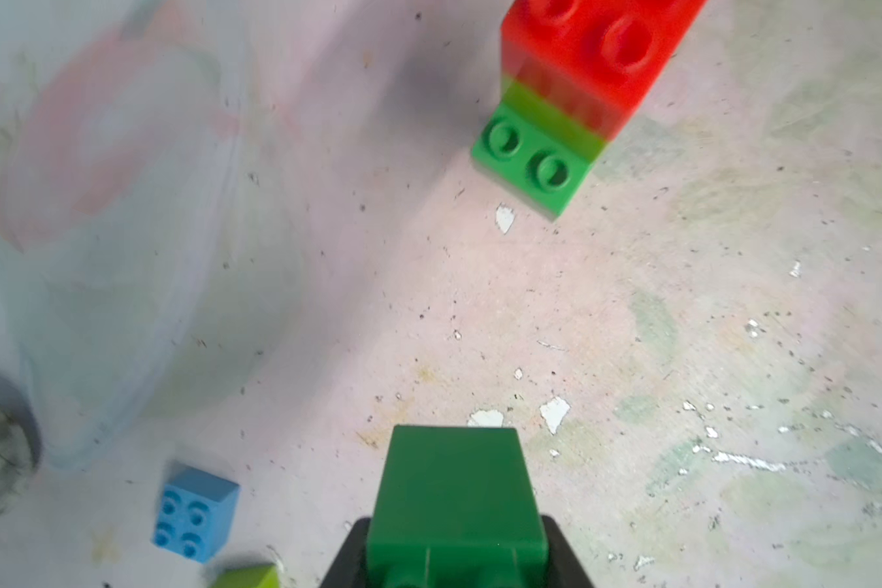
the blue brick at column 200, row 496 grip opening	0.035 m.
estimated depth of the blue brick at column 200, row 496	0.220 m.
